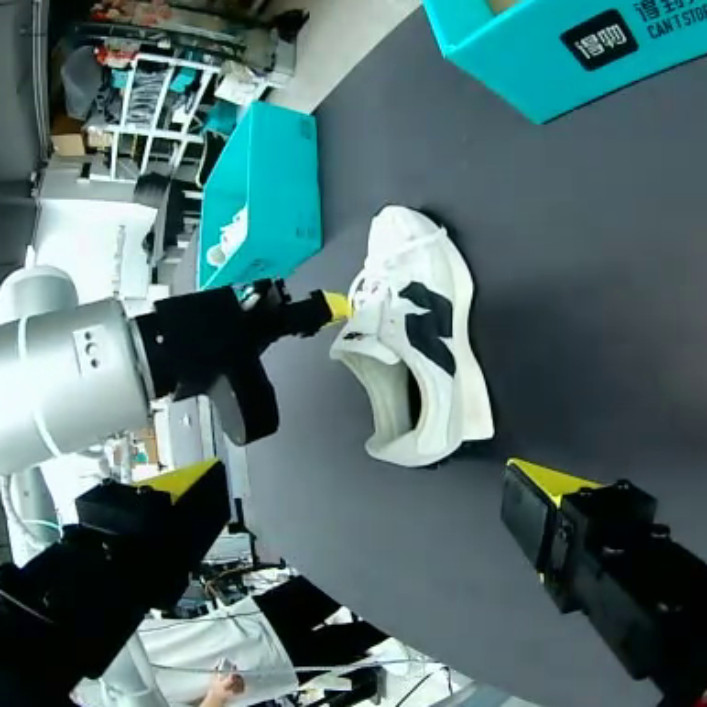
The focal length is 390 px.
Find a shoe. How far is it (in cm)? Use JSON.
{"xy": [402, 341], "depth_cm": 34.9}
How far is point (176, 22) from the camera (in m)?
2.244
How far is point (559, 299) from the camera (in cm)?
31.3
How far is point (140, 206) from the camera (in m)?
4.256
